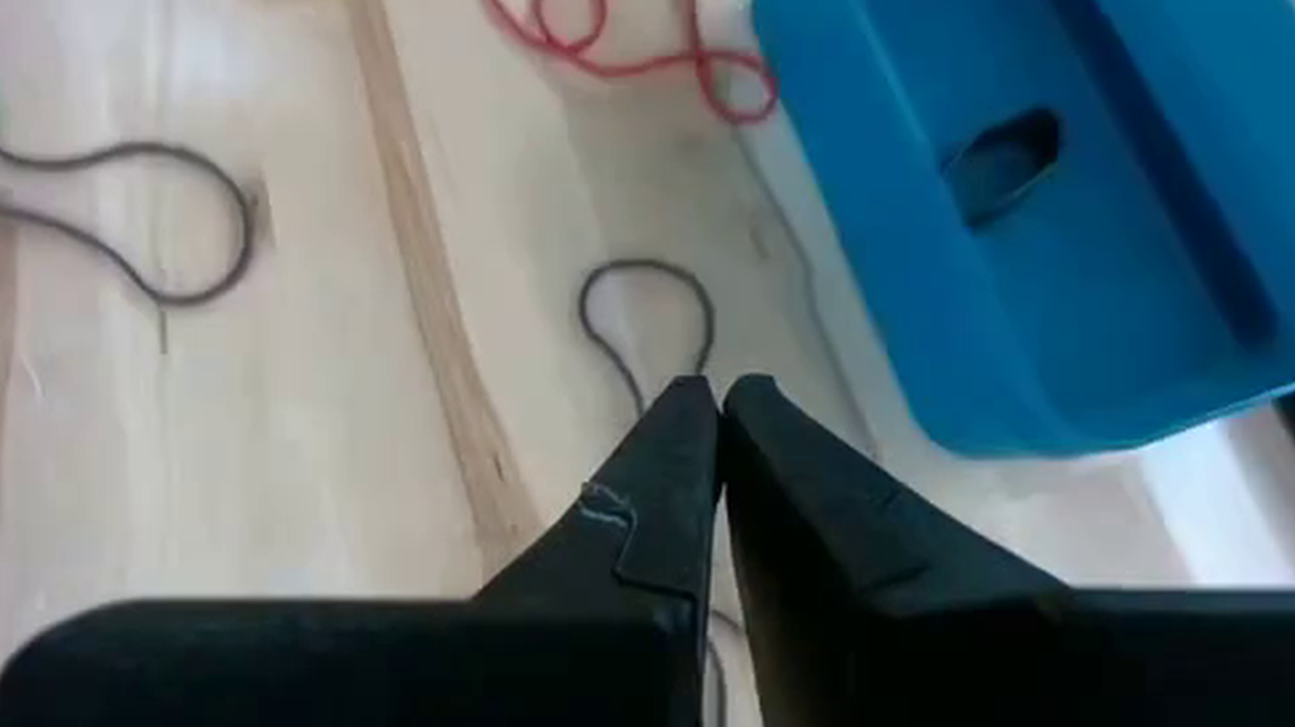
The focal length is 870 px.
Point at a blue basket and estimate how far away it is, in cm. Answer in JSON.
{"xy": [1003, 158], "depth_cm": 26.4}
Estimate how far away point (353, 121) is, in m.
0.255
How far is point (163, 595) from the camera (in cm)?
20.2
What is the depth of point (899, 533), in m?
0.067
